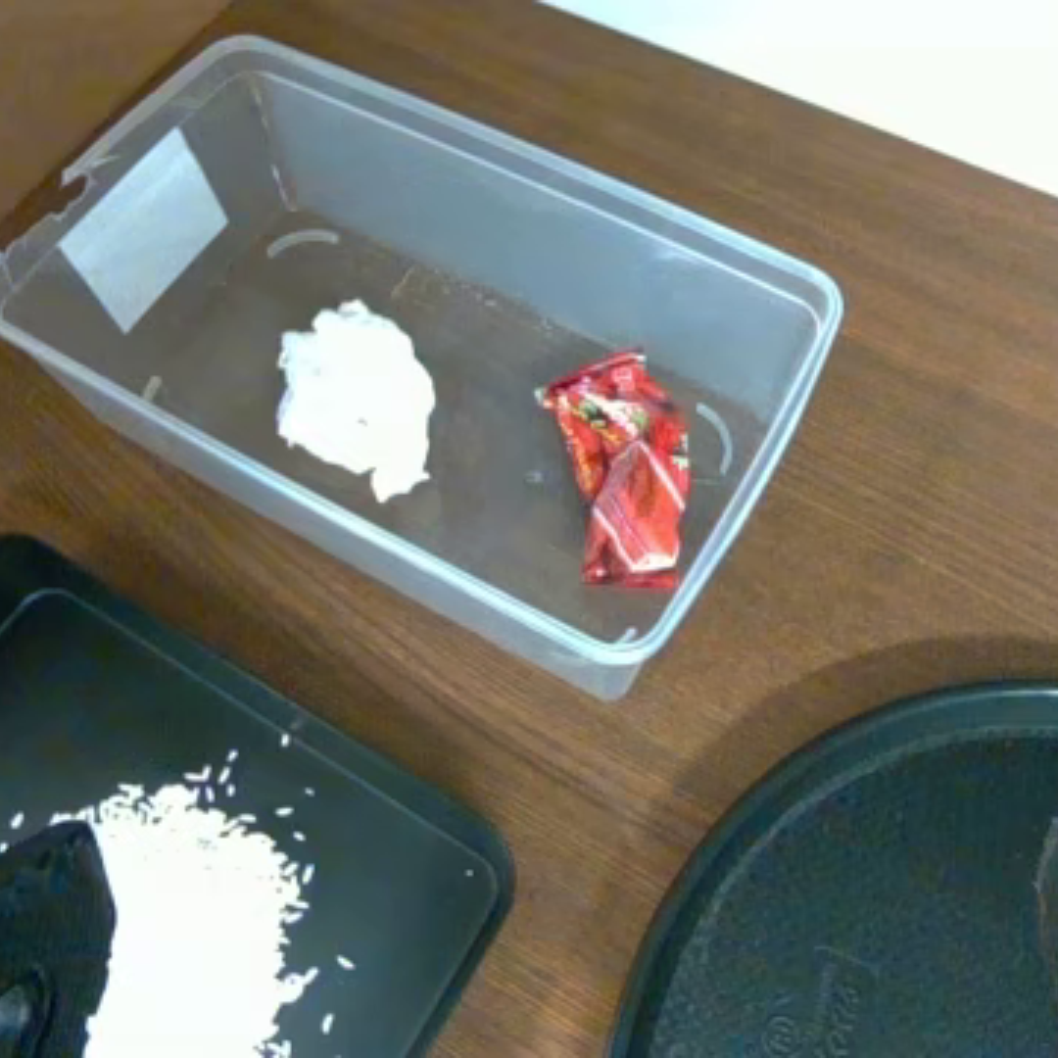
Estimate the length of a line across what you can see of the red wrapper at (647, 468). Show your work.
Real size: about 5.0 cm
Edge pixels: (579, 486), (684, 459)
Apparent size = sqrt((684 - 579)^2 + (486 - 459)^2) = 108 px
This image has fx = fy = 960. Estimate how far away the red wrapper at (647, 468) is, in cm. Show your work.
Depth = focal length * real size / apparent size = 960 * 5.0 / 108 = 44.4 cm
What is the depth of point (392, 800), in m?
0.383
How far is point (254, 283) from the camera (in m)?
0.497
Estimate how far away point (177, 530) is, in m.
0.441
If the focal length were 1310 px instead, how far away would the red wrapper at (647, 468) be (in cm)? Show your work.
Depth = focal length * real size / apparent size = 1310 * 5.0 / 108 = 60.6 cm
